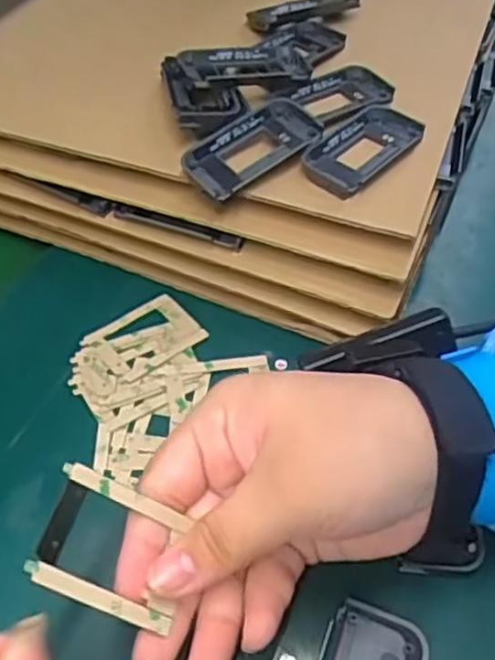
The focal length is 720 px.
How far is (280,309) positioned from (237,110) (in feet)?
0.367

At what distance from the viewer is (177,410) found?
1.148 ft

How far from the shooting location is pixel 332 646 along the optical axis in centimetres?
28.2

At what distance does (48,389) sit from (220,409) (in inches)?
5.05

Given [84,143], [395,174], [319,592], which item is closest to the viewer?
[319,592]

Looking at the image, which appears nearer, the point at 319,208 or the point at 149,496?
the point at 149,496

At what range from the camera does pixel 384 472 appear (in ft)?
0.795

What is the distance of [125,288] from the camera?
40.1 centimetres

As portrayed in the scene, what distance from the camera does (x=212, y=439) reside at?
0.265m

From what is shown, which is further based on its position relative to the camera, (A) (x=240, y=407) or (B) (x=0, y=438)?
(B) (x=0, y=438)

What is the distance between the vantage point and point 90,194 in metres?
0.393

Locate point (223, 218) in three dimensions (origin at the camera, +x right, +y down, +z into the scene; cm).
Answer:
(-1.2, -5.9, 37.0)

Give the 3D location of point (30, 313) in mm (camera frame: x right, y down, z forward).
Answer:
(-119, -10, 397)

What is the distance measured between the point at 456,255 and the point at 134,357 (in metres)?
0.196

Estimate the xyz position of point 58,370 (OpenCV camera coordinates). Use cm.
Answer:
(-9.5, 2.0, 36.5)

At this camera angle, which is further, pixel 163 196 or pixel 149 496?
pixel 163 196

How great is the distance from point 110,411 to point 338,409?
0.137 metres

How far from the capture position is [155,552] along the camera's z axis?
25.4cm

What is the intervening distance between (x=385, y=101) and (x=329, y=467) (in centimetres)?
26.0

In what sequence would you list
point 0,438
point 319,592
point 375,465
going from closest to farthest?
point 375,465 < point 319,592 < point 0,438

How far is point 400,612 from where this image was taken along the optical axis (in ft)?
0.959

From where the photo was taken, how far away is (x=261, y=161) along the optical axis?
375 millimetres

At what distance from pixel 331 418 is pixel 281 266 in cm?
13.6
